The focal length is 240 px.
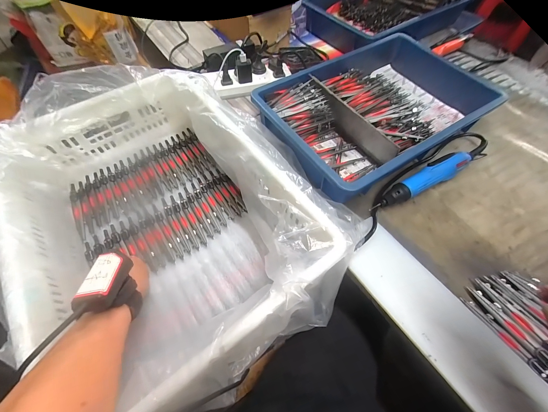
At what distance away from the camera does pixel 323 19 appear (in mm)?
718

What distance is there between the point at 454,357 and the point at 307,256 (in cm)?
23.3

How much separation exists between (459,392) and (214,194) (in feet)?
1.53

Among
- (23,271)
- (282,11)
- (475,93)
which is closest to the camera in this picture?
(23,271)

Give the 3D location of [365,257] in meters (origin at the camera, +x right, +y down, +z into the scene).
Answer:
(0.139, 0.077, 0.370)

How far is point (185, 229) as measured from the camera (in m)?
0.45

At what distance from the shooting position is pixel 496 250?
395mm

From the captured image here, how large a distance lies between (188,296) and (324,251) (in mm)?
233

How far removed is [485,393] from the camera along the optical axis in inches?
11.49

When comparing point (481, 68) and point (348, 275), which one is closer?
point (348, 275)

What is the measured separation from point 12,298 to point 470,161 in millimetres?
715

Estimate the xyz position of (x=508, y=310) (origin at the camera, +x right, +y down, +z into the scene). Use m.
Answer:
(0.316, 0.141, 0.329)

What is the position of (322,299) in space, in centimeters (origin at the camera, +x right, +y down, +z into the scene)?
(7.0, 13.6, 35.4)

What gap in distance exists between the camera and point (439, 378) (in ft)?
1.01

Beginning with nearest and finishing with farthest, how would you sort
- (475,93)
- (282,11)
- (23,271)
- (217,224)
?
(23,271) → (217,224) → (475,93) → (282,11)

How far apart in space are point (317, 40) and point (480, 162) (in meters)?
0.58

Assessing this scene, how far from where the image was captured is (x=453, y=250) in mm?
396

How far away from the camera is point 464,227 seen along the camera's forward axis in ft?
1.38

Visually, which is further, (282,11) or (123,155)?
(282,11)

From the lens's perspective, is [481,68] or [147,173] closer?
[147,173]

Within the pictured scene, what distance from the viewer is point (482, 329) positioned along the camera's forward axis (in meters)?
0.33

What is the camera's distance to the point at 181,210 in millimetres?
469

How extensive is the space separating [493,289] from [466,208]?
0.14 m
